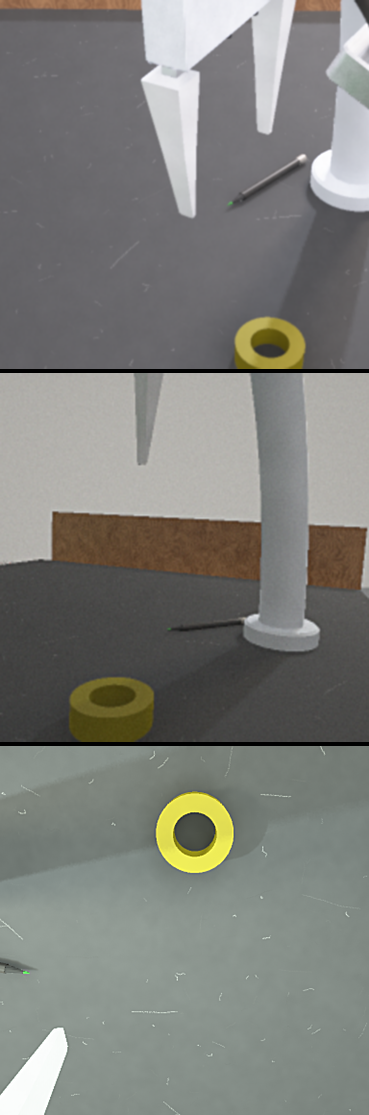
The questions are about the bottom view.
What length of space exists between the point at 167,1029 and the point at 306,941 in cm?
16.3

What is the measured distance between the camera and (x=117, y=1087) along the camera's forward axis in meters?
0.393

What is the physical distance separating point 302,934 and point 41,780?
0.798 ft

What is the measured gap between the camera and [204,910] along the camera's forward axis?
0.971 feet

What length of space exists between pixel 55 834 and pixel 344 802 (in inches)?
8.78

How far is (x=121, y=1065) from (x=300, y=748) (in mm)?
343

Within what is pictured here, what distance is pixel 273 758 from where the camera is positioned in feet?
0.800

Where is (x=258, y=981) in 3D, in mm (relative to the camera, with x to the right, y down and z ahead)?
(70, 48, 325)

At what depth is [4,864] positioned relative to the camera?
0.932ft

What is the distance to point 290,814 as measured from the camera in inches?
10.23

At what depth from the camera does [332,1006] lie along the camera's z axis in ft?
1.101

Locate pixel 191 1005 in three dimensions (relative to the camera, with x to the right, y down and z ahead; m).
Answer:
(0.007, 0.075, 0.340)

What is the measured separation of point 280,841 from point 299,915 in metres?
0.067

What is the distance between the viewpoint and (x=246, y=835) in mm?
268

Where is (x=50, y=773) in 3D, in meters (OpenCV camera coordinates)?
(-0.098, -0.115, 0.253)

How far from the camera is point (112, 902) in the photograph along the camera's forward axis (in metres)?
0.295

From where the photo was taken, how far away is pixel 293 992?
1.082 ft

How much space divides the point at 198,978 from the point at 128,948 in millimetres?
72
